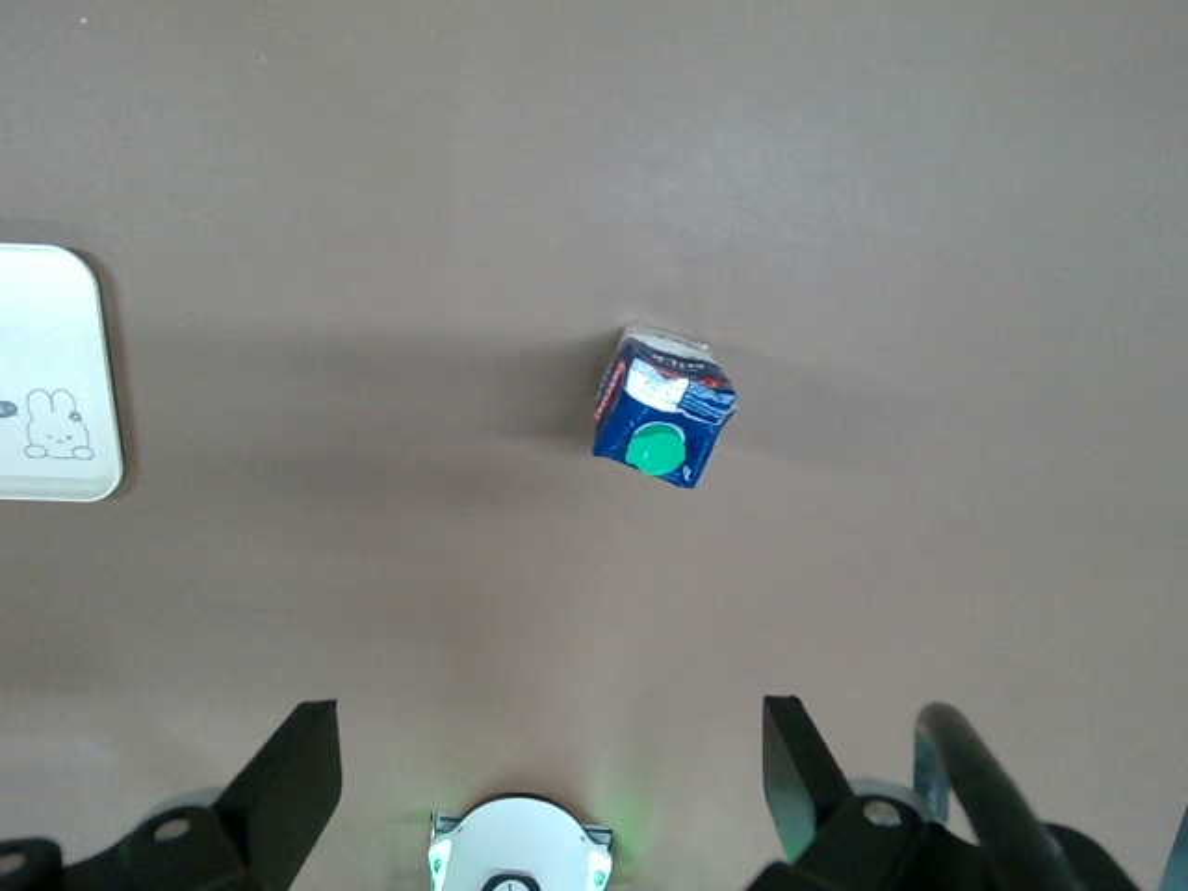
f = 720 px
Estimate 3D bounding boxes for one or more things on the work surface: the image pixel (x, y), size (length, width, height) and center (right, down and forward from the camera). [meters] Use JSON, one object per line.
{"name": "blue milk carton", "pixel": [663, 401], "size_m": [0.072, 0.071, 0.204], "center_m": [0.041, -0.043, 0.510]}

